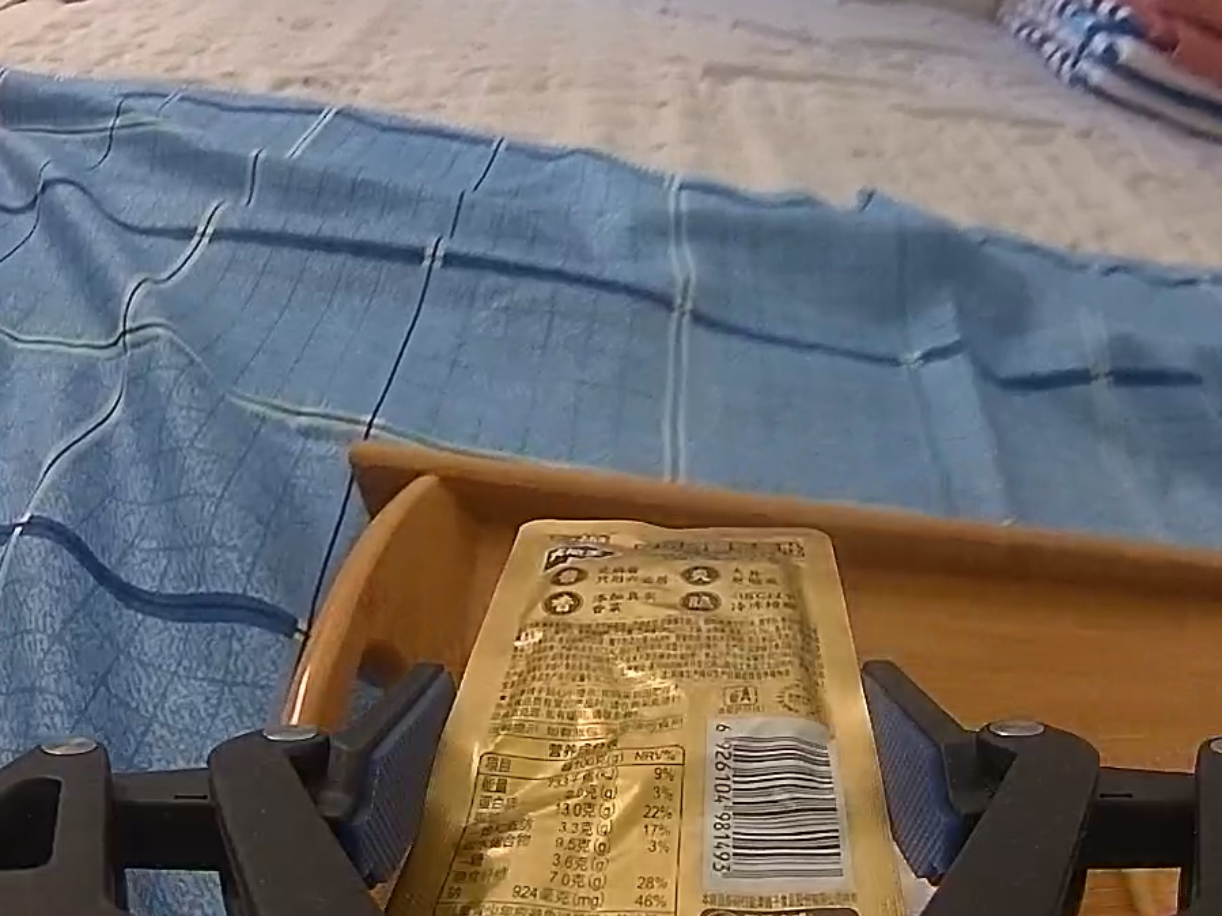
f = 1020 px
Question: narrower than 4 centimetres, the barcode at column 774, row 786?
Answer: yep

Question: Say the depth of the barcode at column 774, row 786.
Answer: 0.122 metres

